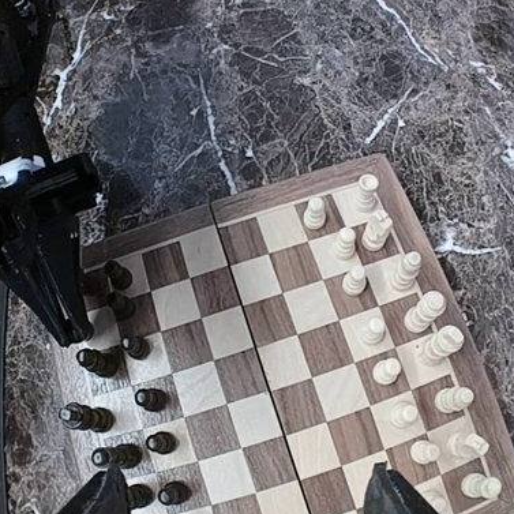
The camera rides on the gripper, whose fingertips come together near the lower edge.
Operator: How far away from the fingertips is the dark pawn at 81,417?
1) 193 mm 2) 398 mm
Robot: 1
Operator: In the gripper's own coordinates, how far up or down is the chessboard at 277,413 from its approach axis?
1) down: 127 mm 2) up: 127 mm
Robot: 1
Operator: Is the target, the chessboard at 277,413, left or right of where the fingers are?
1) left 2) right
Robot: 2
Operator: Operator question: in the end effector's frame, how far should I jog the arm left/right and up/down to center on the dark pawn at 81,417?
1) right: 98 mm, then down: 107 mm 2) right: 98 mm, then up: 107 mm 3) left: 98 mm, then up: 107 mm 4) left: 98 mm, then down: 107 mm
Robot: 4
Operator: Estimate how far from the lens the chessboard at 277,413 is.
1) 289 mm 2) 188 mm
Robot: 1
